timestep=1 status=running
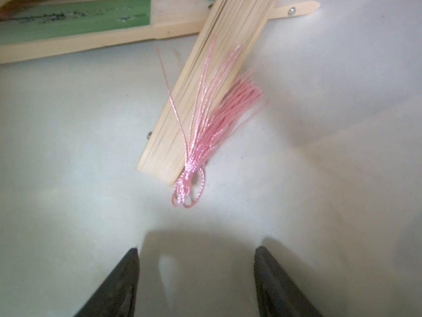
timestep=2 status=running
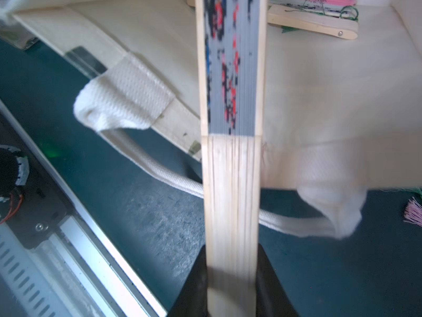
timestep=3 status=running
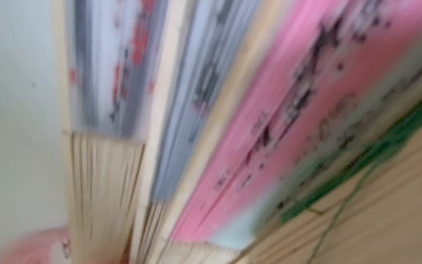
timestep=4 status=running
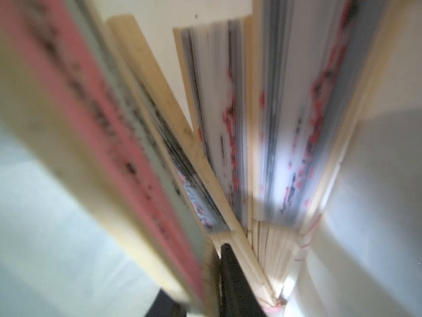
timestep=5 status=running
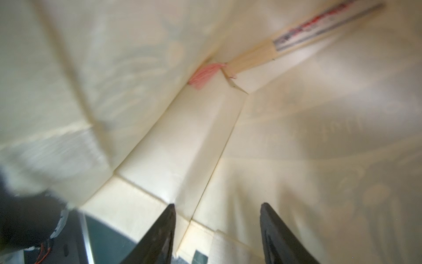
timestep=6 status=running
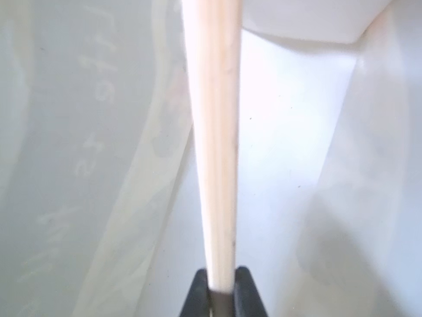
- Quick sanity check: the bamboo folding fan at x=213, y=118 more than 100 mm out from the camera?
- no
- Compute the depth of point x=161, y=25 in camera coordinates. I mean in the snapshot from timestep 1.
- 120 mm
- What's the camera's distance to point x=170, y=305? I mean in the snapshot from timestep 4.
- 67 mm
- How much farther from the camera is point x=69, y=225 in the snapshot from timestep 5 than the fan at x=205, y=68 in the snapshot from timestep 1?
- 130 mm
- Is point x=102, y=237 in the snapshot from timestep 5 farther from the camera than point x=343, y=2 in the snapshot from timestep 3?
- yes
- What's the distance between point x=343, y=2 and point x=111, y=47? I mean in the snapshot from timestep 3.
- 54 mm
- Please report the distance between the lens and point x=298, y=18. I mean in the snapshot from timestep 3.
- 62 mm
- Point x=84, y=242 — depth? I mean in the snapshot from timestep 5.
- 225 mm
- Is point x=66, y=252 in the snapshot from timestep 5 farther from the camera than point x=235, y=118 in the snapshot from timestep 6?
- yes
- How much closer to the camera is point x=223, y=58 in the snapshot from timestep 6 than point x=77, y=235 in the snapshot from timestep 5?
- 168 mm
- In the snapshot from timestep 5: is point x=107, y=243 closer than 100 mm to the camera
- no
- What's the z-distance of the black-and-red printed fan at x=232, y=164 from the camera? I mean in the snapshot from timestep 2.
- 65 mm
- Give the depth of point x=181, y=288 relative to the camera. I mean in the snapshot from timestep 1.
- 102 mm
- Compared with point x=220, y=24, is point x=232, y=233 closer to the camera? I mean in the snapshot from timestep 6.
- no
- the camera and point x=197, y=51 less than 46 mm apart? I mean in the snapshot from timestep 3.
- no
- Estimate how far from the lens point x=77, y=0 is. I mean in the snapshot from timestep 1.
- 121 mm
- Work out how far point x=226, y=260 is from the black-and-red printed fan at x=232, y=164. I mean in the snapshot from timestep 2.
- 38 mm
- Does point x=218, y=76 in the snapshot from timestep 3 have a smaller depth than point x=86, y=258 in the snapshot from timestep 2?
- yes
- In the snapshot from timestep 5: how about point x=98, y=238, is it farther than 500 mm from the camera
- no
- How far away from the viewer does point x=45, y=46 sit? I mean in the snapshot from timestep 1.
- 110 mm
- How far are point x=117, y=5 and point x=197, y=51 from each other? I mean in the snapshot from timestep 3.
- 19 mm
